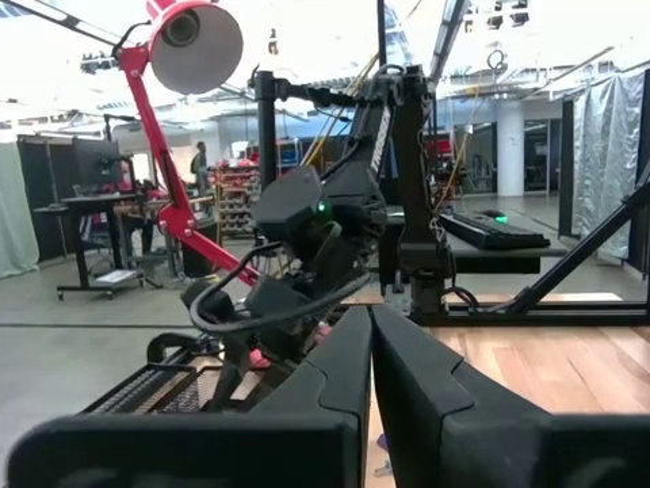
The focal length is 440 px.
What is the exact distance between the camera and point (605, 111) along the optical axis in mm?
3591

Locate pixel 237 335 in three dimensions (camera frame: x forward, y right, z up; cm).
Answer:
(36.2, -7.2, -7.5)

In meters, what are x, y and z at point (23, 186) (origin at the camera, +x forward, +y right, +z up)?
(4.091, -2.812, 0.537)

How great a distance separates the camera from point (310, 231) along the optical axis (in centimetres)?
36.9

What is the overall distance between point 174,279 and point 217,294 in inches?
133.20

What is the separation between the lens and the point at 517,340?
654 mm

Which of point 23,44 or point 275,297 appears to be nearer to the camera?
point 275,297

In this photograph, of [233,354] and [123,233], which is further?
[123,233]

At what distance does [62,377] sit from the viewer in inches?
84.57

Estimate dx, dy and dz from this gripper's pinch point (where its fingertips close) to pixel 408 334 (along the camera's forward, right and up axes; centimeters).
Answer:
(-2.3, 0.5, 0.2)

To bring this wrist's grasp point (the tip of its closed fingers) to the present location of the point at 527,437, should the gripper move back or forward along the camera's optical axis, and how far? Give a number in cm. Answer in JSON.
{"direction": "back", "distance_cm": 7.1}

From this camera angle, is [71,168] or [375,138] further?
[71,168]

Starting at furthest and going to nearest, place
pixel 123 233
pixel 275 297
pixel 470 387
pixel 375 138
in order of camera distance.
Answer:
pixel 123 233, pixel 375 138, pixel 275 297, pixel 470 387

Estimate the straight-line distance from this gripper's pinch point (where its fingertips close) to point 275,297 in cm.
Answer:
26.3

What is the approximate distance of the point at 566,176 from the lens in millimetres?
4007

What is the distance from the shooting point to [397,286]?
799 millimetres

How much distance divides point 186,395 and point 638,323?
683 millimetres

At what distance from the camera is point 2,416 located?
185.5cm

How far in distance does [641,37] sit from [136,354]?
15.235 ft

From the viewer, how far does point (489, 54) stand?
4.103 meters

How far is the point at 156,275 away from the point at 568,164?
149.79 inches

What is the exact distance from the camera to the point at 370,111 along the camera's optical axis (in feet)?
1.557

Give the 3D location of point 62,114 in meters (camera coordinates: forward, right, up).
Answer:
(4.522, -2.700, 1.332)

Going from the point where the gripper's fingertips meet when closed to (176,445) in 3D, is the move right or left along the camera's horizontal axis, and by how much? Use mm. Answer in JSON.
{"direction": "left", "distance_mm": 23}

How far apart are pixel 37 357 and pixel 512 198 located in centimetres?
394.9

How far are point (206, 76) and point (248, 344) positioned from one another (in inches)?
15.43

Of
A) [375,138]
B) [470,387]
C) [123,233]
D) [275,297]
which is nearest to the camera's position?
[470,387]
